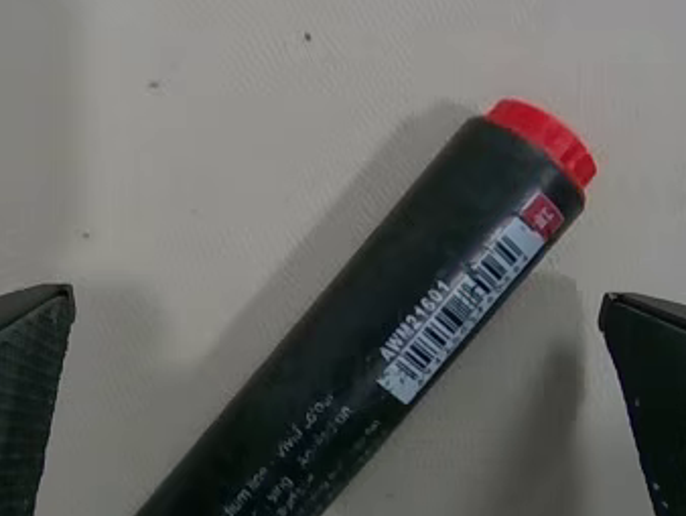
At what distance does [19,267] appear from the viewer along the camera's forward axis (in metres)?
0.111

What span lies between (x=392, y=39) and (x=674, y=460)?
2.51 inches

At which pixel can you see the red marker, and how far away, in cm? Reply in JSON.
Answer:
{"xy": [388, 403], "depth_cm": 9.8}

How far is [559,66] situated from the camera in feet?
0.364

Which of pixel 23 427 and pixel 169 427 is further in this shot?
pixel 169 427

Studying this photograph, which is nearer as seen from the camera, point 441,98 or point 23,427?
point 23,427

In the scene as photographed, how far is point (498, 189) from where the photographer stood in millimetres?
97

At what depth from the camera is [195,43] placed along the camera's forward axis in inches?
4.40

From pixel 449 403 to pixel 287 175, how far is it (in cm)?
3.8

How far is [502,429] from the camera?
0.109 m

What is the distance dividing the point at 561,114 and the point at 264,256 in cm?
4.5

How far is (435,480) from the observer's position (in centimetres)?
10.9

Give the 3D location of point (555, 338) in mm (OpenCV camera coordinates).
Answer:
(28, 11, 110)

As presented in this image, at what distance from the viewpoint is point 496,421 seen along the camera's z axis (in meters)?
0.109

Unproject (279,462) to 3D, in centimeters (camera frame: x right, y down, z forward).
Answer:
(-0.8, 2.5, 9.6)

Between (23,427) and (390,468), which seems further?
(390,468)

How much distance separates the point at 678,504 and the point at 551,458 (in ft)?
0.079

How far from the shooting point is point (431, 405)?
0.358 ft
